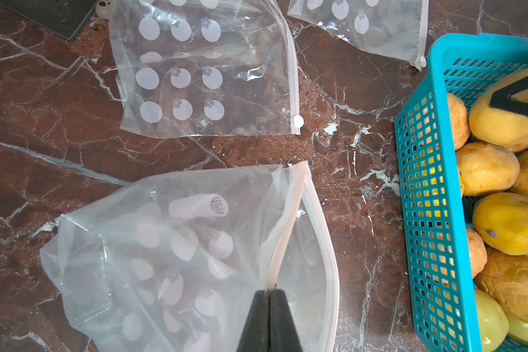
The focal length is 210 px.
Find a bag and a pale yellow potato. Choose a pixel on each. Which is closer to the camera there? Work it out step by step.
Bag: pixel (204, 54), depth: about 28.0 cm
Pale yellow potato: pixel (487, 164), depth: about 25.3 cm
Depths: 25.3 < 28.0
Answer: pale yellow potato
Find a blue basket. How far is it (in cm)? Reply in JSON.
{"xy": [471, 61], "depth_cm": 23.3}
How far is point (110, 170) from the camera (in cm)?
25.3
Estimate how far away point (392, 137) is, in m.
0.308
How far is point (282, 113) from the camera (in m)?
0.285
